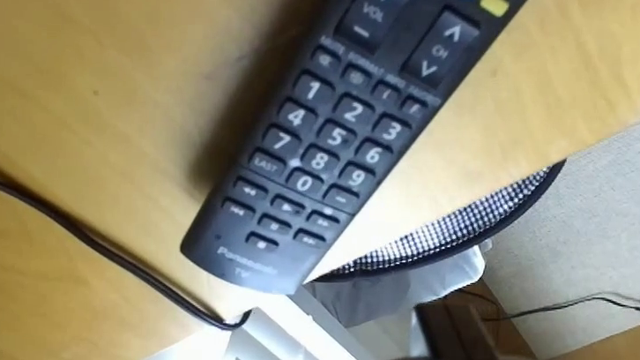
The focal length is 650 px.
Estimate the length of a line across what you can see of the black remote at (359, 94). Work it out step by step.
Physical span: about 4.5 cm
Edges: (302, 49), (414, 138)
Span in the image = sqrt((414 - 302)^2 + (138 - 49)^2) = 143 px
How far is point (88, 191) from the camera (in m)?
0.249
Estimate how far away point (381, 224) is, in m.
0.268
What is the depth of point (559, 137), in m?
0.241
